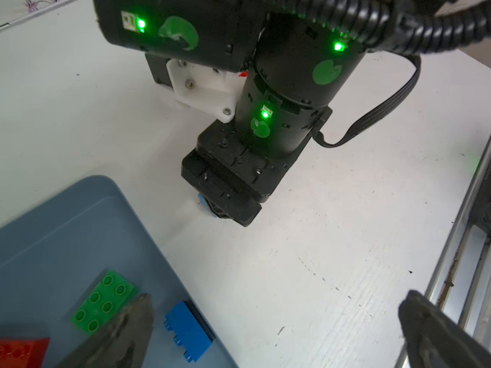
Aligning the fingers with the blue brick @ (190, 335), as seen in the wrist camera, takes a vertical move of 5.9 inches down.
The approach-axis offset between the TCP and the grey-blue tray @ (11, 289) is 4.4 inches.
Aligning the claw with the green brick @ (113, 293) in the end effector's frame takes 6.5 inches left and 5.2 inches down.
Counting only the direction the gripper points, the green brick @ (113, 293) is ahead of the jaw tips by 4.1 inches.
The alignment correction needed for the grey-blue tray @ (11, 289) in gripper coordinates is 10.8 inches left and 5.4 inches down.
